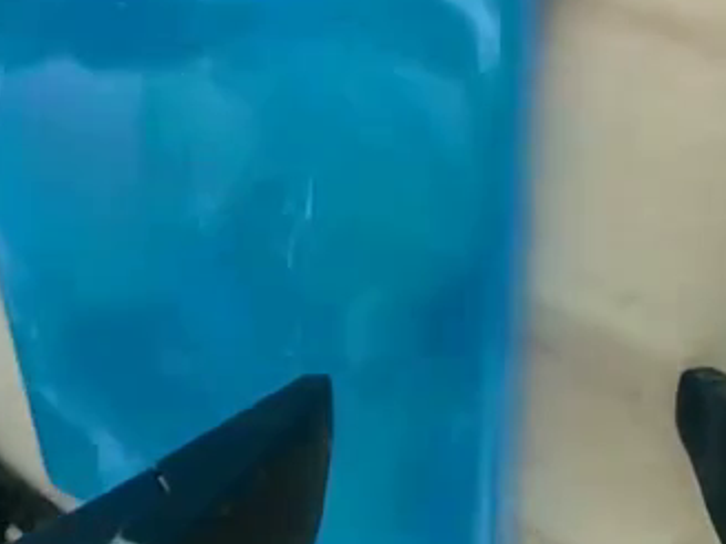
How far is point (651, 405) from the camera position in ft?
0.333

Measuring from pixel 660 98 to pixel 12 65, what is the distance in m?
0.125

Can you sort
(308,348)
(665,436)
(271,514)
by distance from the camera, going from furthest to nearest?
(308,348) > (665,436) > (271,514)

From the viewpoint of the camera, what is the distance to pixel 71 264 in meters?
0.167

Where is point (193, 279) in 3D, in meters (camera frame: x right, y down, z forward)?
(-0.032, 0.002, 0.146)

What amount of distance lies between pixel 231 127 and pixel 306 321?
3.6cm

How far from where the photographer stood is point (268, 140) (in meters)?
0.123

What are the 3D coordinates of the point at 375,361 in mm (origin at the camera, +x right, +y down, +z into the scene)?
(3, 16, 128)

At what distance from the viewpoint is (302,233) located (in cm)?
12.6

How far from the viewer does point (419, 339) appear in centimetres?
12.1

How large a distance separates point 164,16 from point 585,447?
98mm

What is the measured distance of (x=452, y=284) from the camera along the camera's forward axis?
0.113m

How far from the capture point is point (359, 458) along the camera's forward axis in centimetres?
13.9

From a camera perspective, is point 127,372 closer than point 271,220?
No

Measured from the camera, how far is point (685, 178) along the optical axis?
0.288 ft

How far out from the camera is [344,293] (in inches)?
4.96

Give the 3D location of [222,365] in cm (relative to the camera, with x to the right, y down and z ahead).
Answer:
(-2.8, 1.9, 15.1)

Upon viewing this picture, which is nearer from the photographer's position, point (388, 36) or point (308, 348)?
point (388, 36)

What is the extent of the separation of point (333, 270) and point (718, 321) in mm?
63

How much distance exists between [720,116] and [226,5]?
0.249 ft

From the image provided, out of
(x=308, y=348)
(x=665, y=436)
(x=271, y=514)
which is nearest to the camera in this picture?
(x=271, y=514)

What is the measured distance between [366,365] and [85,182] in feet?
0.228

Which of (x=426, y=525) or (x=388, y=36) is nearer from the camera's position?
(x=388, y=36)
